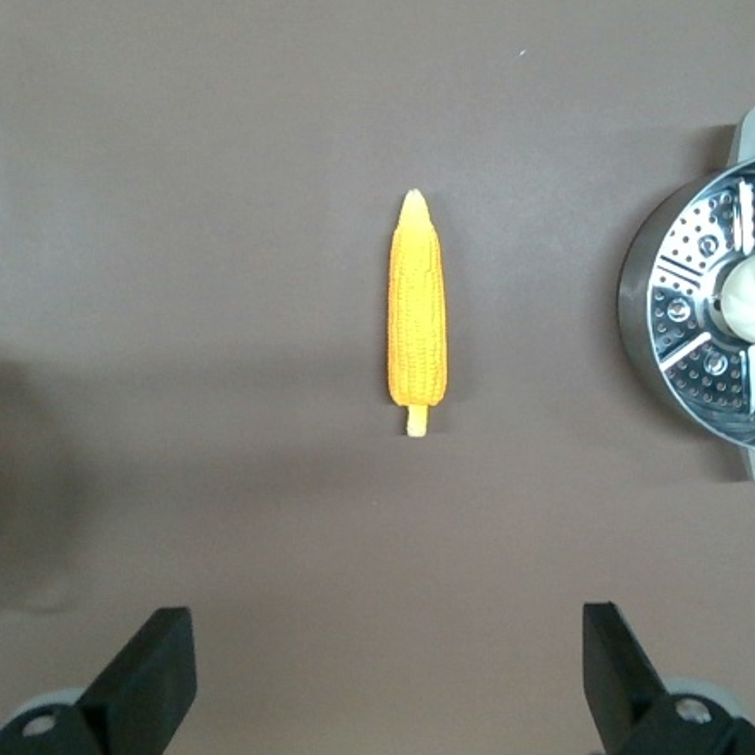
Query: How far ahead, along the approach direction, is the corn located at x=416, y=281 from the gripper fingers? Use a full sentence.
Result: Projected onto the approach axis, the distance from the fingertips to the corn located at x=416, y=281 comes to 38.5 cm.
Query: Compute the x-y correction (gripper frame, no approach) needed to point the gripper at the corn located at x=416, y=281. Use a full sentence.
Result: The gripper should go 0.1 cm to the right and 9.1 cm up.
